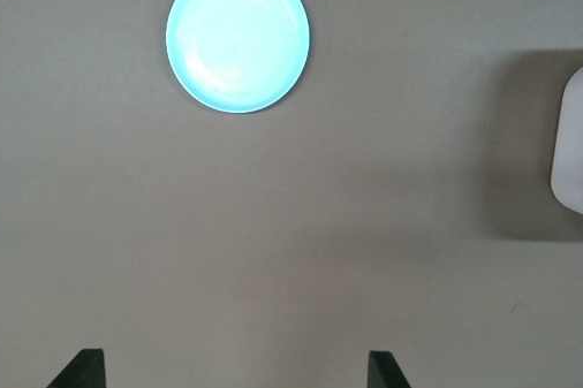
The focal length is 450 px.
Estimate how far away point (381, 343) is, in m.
0.673
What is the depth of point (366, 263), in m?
0.648
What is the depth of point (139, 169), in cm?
63.1
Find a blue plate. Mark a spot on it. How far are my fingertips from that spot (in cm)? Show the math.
Where the fingertips would meet: pixel (236, 376), depth ≈ 16.4 cm
Blue plate: pixel (239, 24), depth ≈ 58.2 cm
Forward = object depth − fingertip depth = 58.2 − 16.4 = 41.8 cm
Right of the fingertips ≈ -2.2 cm
Down from the fingertips ≈ -30.1 cm
Distance = √(forward² + right² + down²) = √(41.8² + (-2.2)² + (-30.1)²) = 51.6 cm
